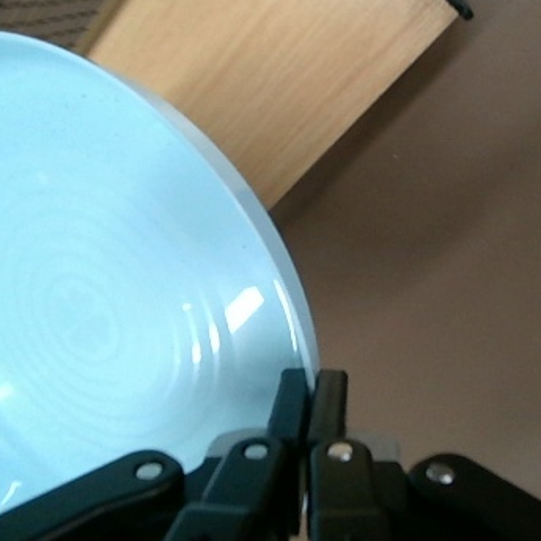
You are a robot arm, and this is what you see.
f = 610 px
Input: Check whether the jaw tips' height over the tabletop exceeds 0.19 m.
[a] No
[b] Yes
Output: [b] Yes
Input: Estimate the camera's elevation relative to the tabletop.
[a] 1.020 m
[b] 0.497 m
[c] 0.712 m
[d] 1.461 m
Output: [b] 0.497 m
